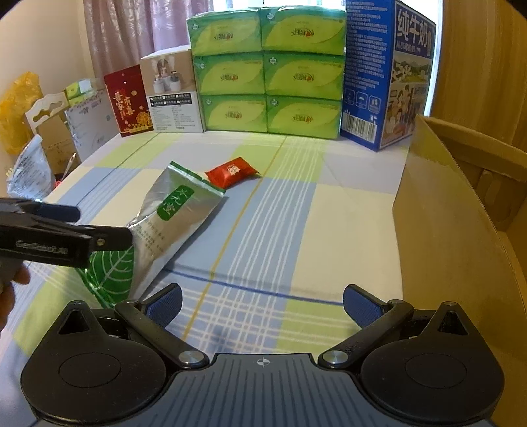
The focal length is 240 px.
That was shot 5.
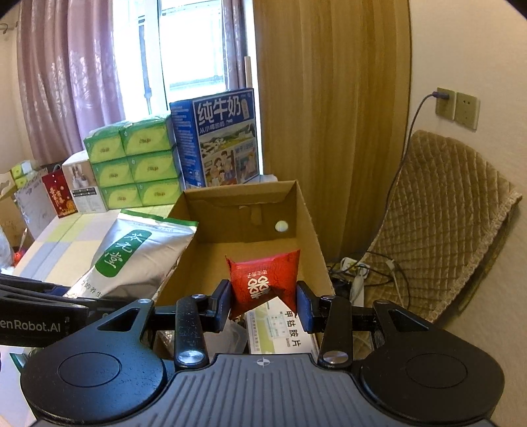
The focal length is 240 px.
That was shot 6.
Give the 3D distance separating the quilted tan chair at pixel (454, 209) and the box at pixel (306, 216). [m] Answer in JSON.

{"result_m": 0.421}

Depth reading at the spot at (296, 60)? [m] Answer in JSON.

{"result_m": 0.573}

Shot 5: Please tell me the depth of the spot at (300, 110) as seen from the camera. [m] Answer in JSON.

{"result_m": 0.397}

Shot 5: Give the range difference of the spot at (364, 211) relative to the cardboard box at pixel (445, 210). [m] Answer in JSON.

{"result_m": 0.151}

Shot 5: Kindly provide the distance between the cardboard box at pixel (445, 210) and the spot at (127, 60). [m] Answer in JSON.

{"result_m": 1.868}

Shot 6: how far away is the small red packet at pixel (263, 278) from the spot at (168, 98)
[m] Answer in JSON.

{"result_m": 1.793}

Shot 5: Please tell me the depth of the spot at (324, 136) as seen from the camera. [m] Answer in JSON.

{"result_m": 0.420}

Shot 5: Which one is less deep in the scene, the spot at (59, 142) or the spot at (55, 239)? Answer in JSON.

{"result": "spot at (55, 239)"}

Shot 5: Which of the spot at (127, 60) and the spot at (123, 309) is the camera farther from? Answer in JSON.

{"result": "spot at (127, 60)"}

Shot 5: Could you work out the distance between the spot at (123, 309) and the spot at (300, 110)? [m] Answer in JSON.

{"result_m": 0.415}

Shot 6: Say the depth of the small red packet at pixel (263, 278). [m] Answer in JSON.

{"result_m": 0.133}

